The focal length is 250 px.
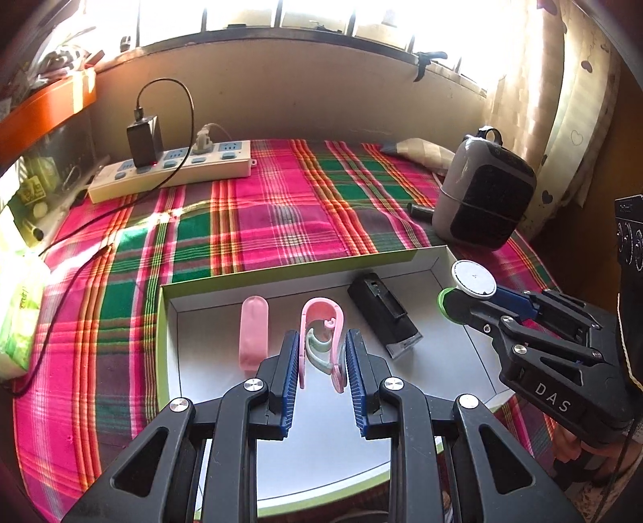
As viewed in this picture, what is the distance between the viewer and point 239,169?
286mm

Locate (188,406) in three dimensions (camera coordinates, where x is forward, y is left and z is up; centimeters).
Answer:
(6.2, 4.2, -4.2)

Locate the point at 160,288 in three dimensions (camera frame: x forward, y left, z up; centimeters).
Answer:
(13.9, 10.6, -1.0)

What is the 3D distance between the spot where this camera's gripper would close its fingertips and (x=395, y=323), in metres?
0.064

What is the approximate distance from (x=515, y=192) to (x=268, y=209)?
0.901ft

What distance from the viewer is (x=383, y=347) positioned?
0.577 ft

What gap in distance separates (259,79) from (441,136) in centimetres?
44.7

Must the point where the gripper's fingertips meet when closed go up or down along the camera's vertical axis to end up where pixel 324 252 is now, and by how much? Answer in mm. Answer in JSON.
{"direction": "up", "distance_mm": 55}

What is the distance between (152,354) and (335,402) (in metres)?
0.135

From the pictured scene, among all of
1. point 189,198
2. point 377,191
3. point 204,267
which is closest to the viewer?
point 204,267

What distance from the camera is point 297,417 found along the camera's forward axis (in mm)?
137

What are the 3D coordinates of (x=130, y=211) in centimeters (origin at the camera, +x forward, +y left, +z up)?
(23.4, 23.7, 7.8)

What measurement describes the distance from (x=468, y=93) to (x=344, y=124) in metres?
0.343

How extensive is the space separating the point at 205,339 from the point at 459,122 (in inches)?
27.16

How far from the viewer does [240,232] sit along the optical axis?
23.0cm

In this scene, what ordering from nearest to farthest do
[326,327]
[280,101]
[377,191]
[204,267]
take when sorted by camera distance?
[326,327] < [204,267] < [377,191] < [280,101]

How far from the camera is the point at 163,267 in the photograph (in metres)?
0.191

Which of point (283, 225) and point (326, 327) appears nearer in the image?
point (326, 327)

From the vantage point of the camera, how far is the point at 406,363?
0.170 metres

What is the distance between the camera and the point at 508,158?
18.0 cm

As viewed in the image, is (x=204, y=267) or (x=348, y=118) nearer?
(x=204, y=267)

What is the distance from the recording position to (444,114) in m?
0.455

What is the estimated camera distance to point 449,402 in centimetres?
6.9

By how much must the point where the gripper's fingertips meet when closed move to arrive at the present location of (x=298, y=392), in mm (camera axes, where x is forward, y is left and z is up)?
(17, 14, -42)

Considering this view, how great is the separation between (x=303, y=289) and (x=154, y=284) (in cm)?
13.0

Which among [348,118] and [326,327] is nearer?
[326,327]

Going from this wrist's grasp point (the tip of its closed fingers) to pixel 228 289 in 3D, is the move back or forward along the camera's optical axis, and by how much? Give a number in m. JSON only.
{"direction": "forward", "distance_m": 0.034}
